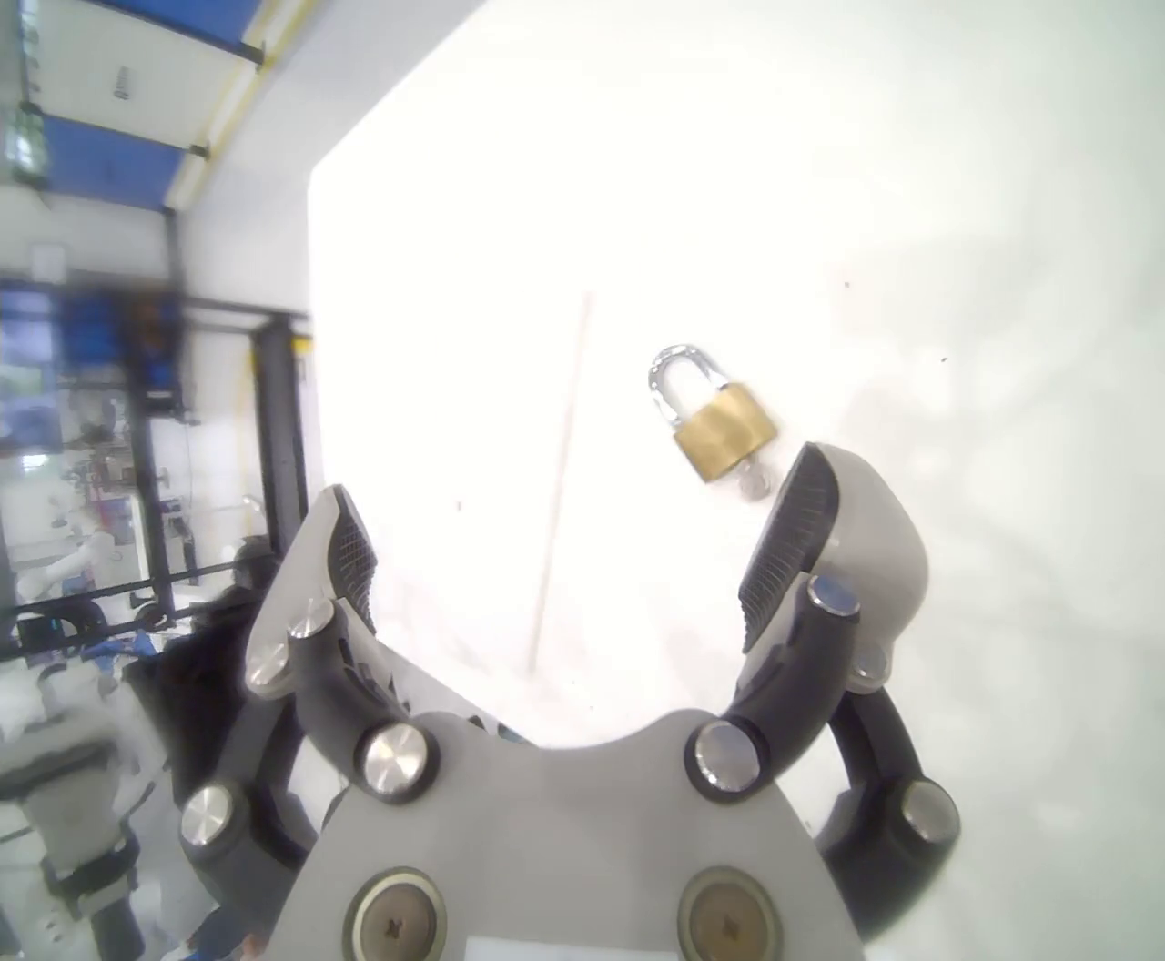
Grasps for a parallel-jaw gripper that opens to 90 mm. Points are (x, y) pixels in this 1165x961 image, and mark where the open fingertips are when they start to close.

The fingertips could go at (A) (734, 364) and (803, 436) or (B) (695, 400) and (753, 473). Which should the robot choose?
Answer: B

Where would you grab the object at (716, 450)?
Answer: [[692, 395], [758, 478]]

